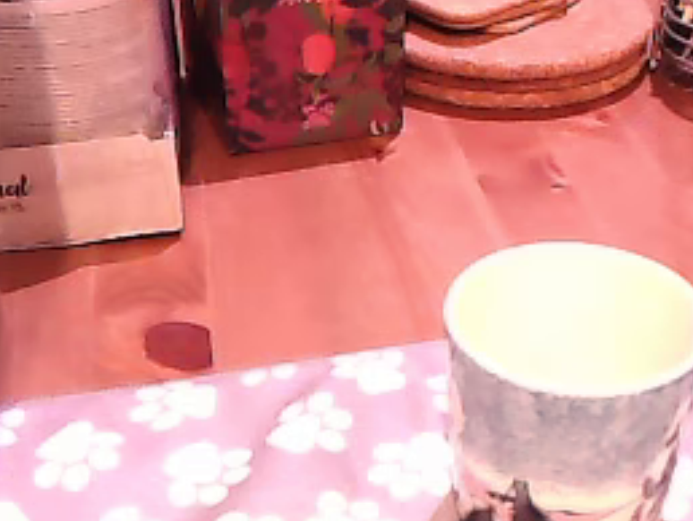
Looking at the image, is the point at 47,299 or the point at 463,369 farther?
the point at 47,299

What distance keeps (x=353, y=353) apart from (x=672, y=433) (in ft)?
0.543

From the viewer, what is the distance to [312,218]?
0.582 m

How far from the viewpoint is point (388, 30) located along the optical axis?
24.50 inches

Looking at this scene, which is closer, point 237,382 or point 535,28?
point 237,382

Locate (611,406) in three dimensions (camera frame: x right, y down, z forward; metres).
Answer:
(0.075, 0.042, 0.337)

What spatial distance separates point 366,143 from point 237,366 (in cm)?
20.4

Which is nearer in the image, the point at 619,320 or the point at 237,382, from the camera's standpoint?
the point at 619,320

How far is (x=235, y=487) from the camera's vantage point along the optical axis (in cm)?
41.8

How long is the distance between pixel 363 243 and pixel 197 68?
186 millimetres

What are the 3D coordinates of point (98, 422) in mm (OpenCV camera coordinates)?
(-90, 59, 451)

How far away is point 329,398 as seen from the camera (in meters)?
0.458

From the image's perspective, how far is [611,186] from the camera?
0.605 m

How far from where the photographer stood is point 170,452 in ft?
1.427

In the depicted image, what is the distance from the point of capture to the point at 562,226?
0.573m

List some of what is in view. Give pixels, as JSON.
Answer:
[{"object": "cup", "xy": [570, 371]}]

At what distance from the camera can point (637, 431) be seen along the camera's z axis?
1.133 ft

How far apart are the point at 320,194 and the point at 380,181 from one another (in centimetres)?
3.3
